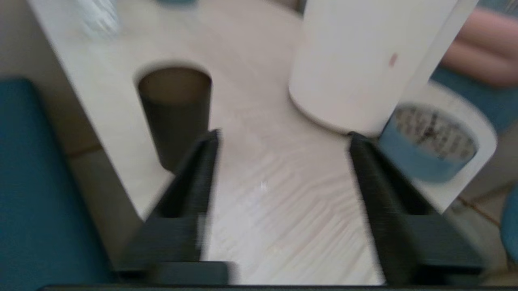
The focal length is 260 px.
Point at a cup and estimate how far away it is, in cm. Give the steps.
Position in the image: (175, 113)
Opposite edges: (149, 126), (209, 108)
Apparent size = sqrt((209 - 149)^2 + (126 - 108)^2) = 63 px
True size ≈ 6.5 cm
Depth = focal length * true size / apparent size = 260 * 6.5 / 63 = 26.8 cm
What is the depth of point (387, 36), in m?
0.31
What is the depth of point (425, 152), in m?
0.34
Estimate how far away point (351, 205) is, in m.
0.33
